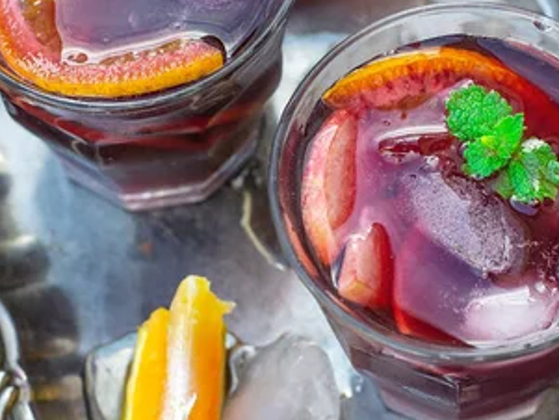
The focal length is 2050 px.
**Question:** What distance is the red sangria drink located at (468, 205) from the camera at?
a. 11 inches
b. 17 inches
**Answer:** b. 17 inches

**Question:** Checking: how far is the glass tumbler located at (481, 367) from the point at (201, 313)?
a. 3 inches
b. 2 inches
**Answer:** a. 3 inches

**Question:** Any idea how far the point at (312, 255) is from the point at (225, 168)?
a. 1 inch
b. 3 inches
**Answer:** b. 3 inches

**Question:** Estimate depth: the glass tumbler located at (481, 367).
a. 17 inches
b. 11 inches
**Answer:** a. 17 inches

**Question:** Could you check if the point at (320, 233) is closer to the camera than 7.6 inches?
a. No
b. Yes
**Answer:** a. No

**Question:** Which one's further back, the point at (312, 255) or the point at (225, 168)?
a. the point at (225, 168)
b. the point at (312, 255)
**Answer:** a. the point at (225, 168)

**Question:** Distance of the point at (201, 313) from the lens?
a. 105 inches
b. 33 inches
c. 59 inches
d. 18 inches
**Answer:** d. 18 inches

